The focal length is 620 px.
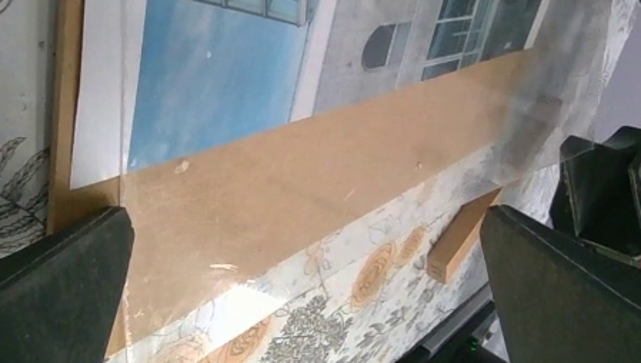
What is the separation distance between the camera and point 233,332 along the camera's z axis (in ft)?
0.768

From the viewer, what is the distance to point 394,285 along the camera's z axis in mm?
373

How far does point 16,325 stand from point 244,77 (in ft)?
0.294

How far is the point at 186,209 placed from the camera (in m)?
0.171

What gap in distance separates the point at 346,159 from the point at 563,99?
0.369m

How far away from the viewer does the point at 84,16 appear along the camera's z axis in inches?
4.61

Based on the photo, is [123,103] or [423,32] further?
[423,32]

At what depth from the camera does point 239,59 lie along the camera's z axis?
0.159 m

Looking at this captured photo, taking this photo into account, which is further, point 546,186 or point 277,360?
point 546,186

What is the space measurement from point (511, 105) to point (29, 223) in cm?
33.0

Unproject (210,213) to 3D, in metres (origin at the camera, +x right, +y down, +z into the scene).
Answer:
(-0.032, 0.009, 0.182)

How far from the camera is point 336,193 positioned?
9.60 inches

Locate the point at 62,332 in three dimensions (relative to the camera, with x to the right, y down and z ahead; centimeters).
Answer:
(-4.6, 2.7, 11.1)

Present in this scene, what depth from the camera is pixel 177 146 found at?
0.156 m

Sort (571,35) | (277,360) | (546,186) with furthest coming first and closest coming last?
(546,186) → (571,35) → (277,360)

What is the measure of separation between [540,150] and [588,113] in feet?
0.618

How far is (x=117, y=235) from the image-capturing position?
14.0cm

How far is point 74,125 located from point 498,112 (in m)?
0.303

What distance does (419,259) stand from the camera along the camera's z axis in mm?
392

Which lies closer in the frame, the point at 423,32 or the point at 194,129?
the point at 194,129

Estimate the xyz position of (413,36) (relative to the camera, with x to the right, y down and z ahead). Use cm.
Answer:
(3.6, -5.6, 23.4)

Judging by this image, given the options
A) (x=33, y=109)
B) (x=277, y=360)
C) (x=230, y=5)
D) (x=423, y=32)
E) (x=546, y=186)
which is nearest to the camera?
(x=33, y=109)

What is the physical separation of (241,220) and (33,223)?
7.2 centimetres
